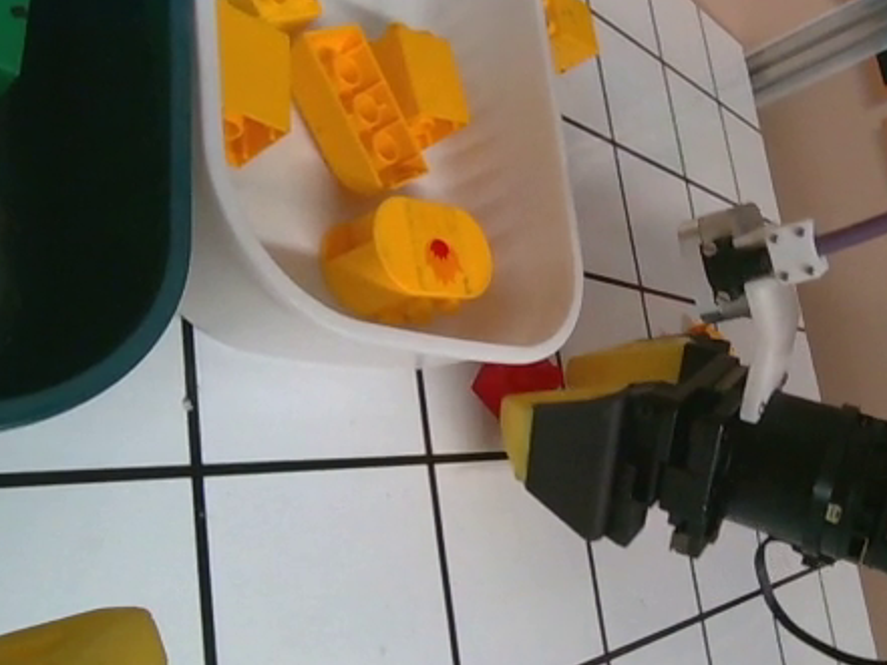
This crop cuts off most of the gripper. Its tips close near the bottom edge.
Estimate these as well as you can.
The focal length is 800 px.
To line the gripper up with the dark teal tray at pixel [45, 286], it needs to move 14 cm to the left.
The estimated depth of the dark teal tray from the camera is 21 cm.
